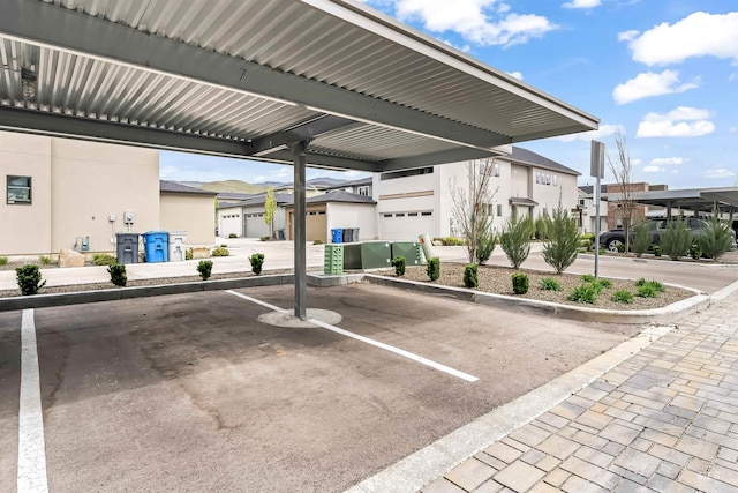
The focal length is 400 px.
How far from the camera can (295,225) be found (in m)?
6.45

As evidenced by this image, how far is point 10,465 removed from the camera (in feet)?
8.28

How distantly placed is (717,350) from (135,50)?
22.6 feet

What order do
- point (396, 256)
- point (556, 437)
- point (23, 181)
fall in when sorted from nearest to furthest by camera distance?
point (556, 437), point (396, 256), point (23, 181)

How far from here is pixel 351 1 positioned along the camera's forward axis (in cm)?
305

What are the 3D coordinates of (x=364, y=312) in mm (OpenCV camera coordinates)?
(-71, 1156, 7094)

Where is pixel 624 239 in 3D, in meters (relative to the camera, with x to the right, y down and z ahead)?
(12.66, -0.34, 19.98)

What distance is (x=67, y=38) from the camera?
3.09 metres

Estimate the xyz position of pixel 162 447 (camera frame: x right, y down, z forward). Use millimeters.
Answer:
(-1411, 1367, 2748)

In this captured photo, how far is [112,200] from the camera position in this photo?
17.2 metres

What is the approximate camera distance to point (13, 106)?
17.4 ft

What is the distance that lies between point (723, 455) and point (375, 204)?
1210 inches

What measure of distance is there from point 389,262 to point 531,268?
4.67 meters

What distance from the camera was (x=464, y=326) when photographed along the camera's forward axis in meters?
6.06

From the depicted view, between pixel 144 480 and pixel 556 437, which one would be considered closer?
pixel 144 480

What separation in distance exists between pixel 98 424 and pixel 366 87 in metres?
4.13

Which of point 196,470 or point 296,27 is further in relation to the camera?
point 296,27

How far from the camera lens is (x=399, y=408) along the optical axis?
337 cm

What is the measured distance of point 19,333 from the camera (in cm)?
575

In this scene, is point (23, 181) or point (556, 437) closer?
point (556, 437)

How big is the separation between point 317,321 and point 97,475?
4.02 metres

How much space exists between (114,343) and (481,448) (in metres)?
4.77

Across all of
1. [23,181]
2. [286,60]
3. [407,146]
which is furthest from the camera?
[23,181]
